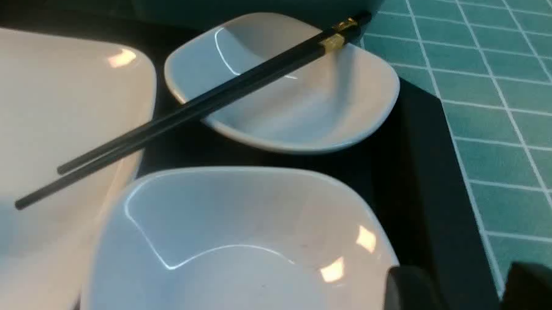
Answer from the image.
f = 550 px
(1) Farther one, the surface at column 273, row 219 or the surface at column 216, row 166? Use a full sentence.
Solution: Given the surface at column 273, row 219 and the surface at column 216, row 166, the farther one from the lens is the surface at column 216, row 166.
(2) what's the real distance the surface at column 358, row 61 to the surface at column 427, row 255
Use a full sentence.
Solution: From the surface at column 358, row 61 to the surface at column 427, row 255 it is 15.2 cm.
(3) For this image, determine the depth of the surface at column 245, row 251. Use a full sentence.
Solution: Looking through the camera, the surface at column 245, row 251 is about 24.4 cm away.
